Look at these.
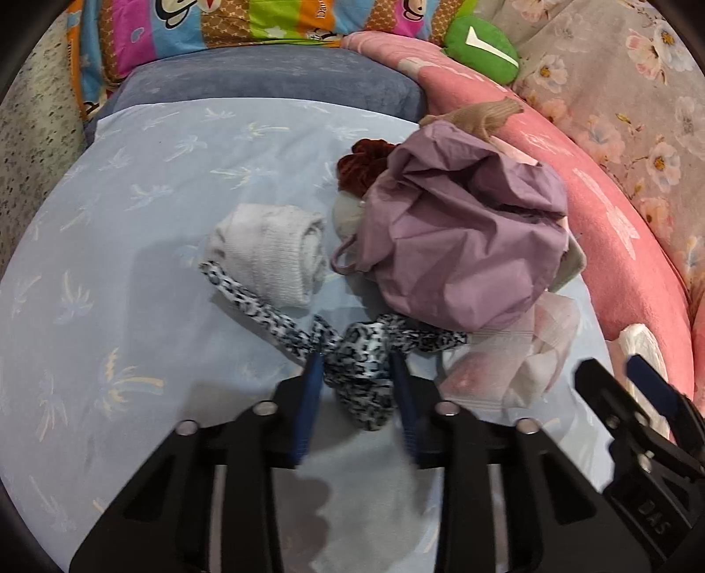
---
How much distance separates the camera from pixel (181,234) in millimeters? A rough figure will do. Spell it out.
one hundred fifty-four millimetres
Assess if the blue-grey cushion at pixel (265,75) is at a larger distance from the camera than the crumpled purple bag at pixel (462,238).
yes
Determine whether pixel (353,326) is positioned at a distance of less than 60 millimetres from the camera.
no
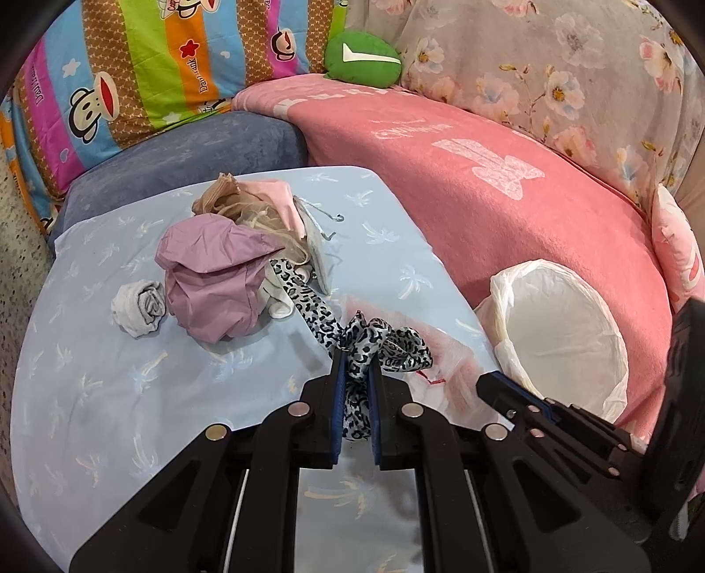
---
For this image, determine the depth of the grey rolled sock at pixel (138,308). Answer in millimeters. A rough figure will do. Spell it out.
one hundred ninety-three millimetres
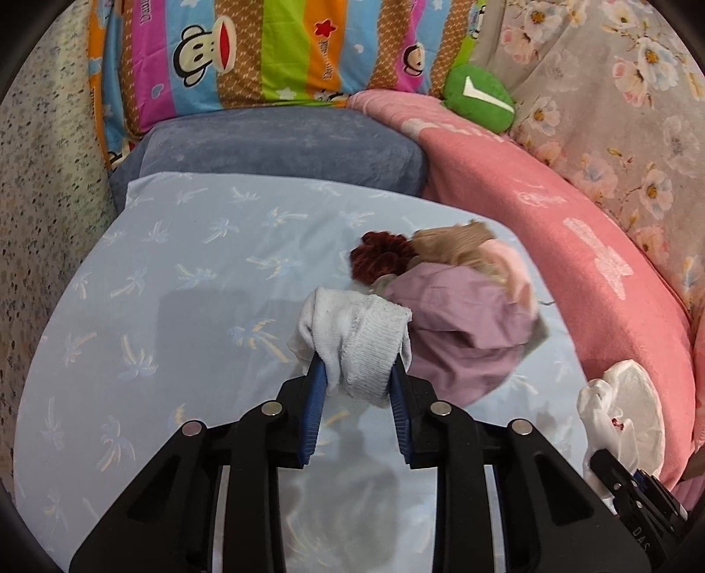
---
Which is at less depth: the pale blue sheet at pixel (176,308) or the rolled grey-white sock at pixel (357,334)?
the rolled grey-white sock
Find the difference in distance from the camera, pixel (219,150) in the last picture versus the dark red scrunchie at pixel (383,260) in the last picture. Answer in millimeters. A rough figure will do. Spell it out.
one hundred fifty-eight millimetres
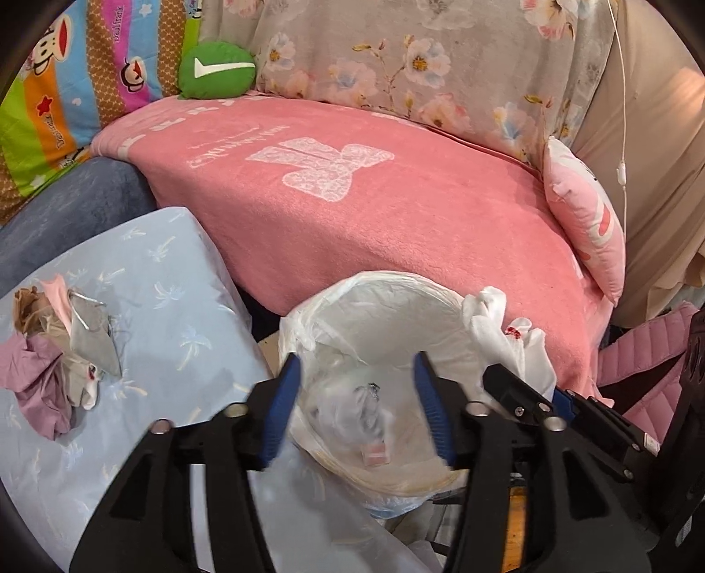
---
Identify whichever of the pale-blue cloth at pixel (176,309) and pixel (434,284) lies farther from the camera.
pixel (434,284)
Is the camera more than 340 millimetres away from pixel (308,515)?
no
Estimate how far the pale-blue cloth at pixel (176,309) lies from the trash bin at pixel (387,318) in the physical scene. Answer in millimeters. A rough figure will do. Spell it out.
two hundred seventy-four millimetres
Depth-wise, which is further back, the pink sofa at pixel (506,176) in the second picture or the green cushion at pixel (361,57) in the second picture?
the green cushion
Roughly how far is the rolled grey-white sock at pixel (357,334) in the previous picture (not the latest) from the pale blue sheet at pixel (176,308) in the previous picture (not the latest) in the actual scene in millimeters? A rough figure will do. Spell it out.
one hundred ninety-seven millimetres
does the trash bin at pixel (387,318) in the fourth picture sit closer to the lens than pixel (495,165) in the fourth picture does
yes
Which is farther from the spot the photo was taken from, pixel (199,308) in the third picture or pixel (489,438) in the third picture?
pixel (199,308) in the third picture
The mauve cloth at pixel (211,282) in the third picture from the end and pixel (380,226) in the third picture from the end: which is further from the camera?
pixel (380,226) in the third picture from the end
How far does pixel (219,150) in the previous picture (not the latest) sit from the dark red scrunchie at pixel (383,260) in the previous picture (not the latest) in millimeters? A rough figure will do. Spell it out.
four hundred ten millimetres
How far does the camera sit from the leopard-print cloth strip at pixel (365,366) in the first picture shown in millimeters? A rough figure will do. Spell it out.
one hundred nine millimetres
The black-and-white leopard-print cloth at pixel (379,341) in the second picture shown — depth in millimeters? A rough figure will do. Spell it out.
one hundred seventeen millimetres
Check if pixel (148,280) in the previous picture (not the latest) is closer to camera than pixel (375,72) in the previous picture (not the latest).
yes
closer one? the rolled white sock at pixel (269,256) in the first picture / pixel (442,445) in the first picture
pixel (442,445) in the first picture
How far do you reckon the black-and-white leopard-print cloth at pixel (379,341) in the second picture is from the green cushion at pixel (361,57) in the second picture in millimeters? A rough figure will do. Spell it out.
one thousand two hundred sixty millimetres
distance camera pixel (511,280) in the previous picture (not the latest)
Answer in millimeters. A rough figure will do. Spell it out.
two hundred twelve millimetres
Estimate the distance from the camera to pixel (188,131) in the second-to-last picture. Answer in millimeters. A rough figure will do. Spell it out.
four hundred seventy-three millimetres
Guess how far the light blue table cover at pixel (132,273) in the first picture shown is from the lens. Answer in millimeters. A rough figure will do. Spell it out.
one hundred thirty millimetres
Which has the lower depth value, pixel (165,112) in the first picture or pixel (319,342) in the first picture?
pixel (319,342) in the first picture
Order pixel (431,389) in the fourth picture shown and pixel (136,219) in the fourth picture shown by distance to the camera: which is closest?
pixel (431,389) in the fourth picture shown
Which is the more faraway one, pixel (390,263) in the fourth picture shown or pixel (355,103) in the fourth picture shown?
pixel (355,103) in the fourth picture shown
